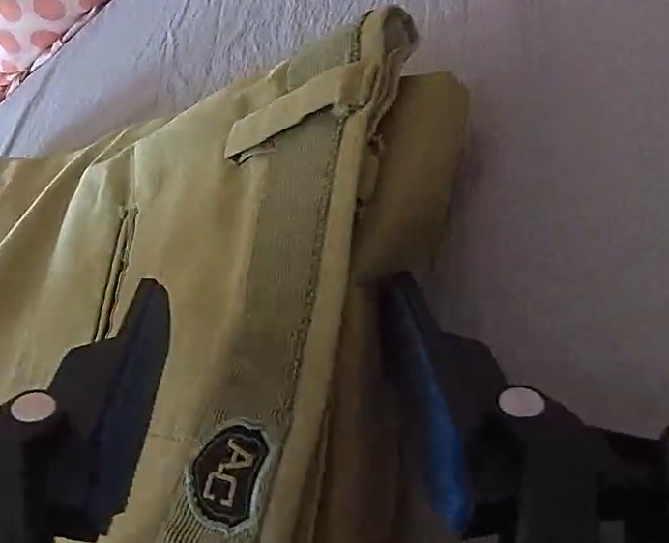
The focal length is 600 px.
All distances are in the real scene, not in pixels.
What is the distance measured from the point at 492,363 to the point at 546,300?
29mm

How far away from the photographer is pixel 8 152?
39.6 centimetres

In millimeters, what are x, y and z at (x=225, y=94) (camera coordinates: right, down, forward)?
(-33, -53, 172)

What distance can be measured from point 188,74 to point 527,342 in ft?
0.664

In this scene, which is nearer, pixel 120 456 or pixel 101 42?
pixel 120 456

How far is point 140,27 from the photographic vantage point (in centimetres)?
32.9

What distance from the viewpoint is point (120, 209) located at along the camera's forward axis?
18.6cm

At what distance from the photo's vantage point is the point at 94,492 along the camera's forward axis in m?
0.073

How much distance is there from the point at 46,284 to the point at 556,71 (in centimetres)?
18.4

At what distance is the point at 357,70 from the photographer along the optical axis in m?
0.132

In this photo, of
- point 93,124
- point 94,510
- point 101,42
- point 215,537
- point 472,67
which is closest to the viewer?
point 94,510

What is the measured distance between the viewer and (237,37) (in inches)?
9.44

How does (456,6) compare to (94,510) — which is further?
(456,6)

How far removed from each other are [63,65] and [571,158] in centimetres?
40.3

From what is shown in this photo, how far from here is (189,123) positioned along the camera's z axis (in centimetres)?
17.7

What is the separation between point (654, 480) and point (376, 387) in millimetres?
55

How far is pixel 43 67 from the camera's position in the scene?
0.440 m

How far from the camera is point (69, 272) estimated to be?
19.2 cm

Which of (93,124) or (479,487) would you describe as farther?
(93,124)

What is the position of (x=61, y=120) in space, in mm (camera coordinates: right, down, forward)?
(-175, -92, 345)

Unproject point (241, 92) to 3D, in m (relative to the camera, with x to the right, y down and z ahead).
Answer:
(-0.027, -0.052, 0.165)

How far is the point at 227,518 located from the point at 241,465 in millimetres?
10

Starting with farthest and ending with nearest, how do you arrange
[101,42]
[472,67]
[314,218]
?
[101,42]
[472,67]
[314,218]
